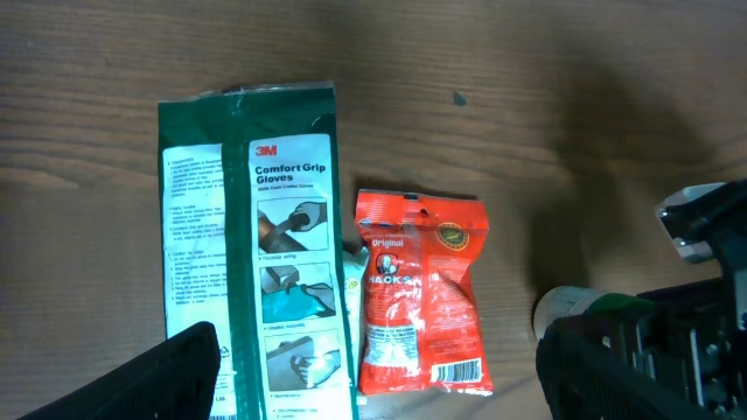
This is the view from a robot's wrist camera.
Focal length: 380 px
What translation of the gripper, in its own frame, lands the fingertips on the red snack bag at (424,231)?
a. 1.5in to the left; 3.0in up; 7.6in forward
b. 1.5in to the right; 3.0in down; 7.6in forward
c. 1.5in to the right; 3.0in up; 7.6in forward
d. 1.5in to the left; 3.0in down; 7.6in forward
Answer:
b
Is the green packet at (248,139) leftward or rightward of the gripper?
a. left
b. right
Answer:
a
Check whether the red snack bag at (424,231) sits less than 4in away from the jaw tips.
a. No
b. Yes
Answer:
a
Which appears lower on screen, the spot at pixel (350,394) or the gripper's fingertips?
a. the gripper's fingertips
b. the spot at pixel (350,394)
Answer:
b
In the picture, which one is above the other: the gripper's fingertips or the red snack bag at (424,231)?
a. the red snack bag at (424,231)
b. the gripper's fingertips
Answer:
a
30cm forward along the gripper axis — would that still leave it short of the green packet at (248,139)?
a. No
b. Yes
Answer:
a
